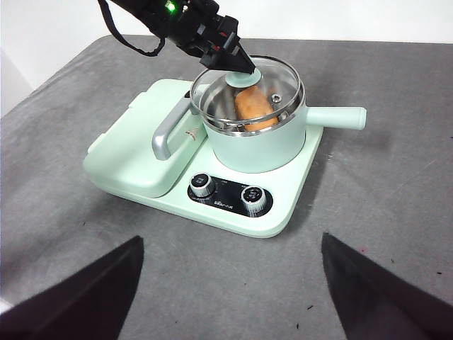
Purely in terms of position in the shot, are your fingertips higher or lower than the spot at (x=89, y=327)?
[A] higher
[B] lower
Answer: A
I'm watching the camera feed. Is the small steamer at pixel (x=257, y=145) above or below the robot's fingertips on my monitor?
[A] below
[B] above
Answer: B
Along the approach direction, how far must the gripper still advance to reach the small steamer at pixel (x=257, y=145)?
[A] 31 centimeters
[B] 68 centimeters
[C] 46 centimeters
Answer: A
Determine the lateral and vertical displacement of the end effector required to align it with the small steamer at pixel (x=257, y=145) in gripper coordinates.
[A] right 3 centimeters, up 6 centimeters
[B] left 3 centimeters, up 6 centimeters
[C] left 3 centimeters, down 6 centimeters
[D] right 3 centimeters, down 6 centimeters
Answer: D
